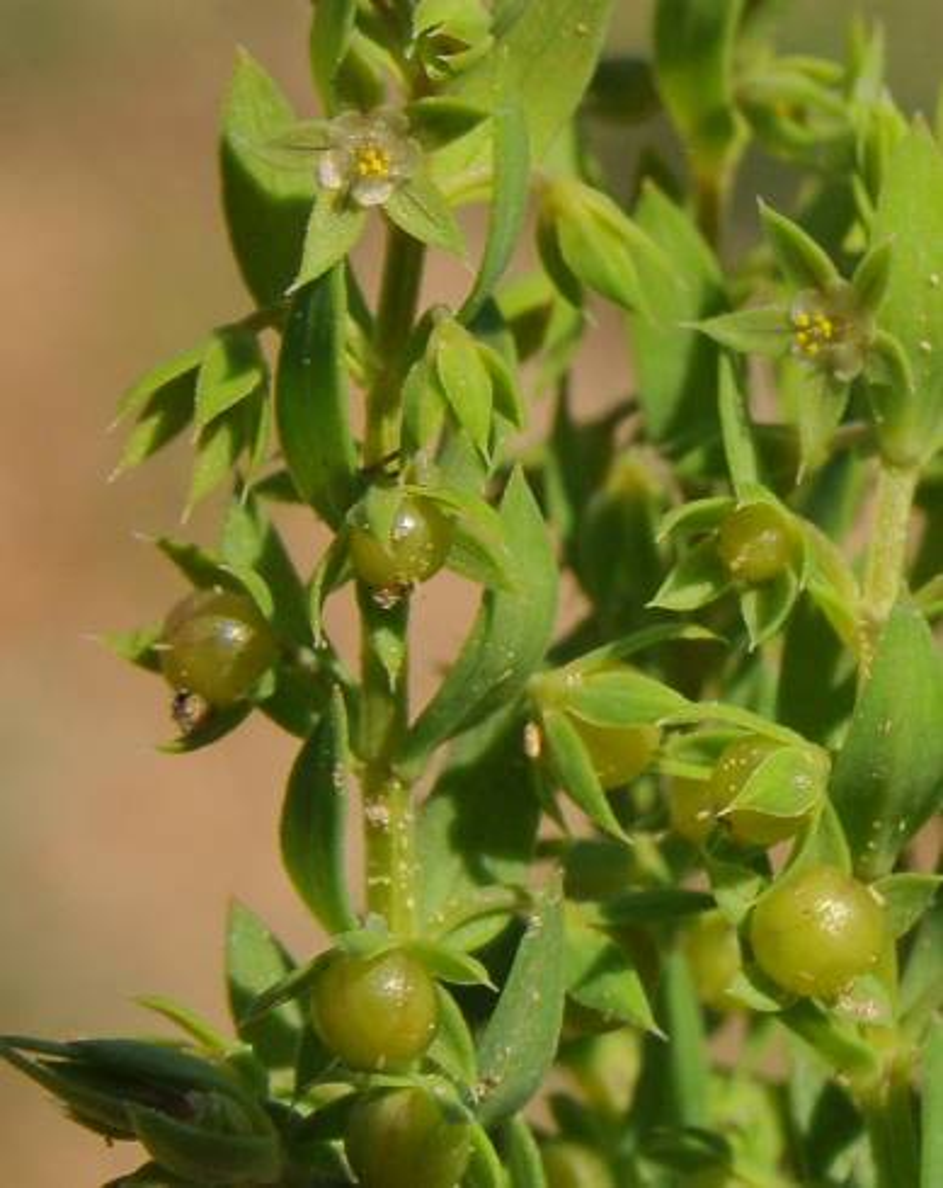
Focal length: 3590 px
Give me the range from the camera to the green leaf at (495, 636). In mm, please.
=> 104 millimetres.
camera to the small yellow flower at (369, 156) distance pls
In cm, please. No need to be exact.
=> 10 centimetres.
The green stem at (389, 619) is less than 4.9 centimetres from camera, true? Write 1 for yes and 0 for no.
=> 0
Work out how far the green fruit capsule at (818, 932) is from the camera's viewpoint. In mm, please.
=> 101 millimetres.
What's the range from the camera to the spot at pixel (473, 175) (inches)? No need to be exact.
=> 4 inches.
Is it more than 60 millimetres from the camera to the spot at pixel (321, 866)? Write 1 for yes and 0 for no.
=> 1
